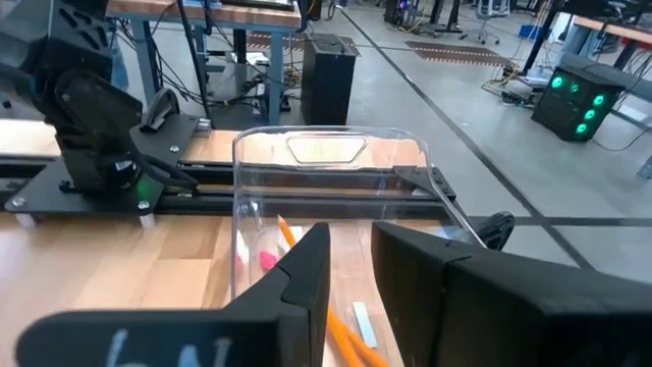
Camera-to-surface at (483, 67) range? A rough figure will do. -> around 15 ft
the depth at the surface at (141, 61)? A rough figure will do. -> around 5 ft
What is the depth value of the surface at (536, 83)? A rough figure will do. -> around 12 ft
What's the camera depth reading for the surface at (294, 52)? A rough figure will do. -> around 11 ft
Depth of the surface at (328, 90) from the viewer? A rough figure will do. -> around 7 ft
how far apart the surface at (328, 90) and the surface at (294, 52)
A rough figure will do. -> around 5 ft
